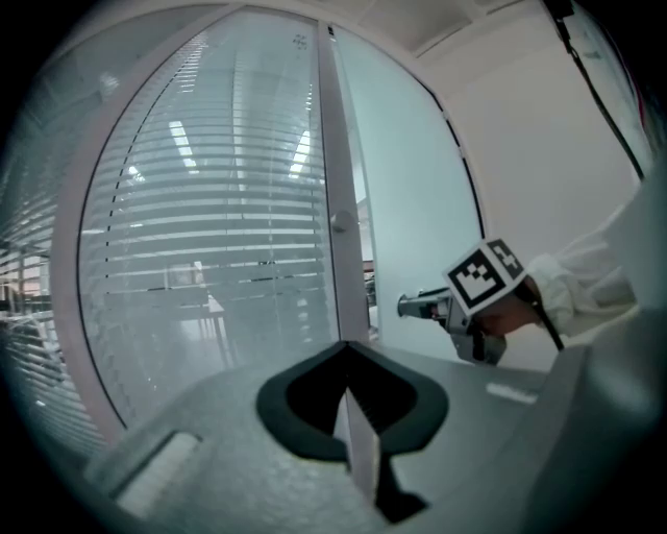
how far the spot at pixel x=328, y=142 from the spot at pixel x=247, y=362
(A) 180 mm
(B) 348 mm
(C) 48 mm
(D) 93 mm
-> B
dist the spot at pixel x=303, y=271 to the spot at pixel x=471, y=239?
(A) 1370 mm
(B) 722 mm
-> B
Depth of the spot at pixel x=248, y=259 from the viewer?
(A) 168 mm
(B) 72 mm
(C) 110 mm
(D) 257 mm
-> A
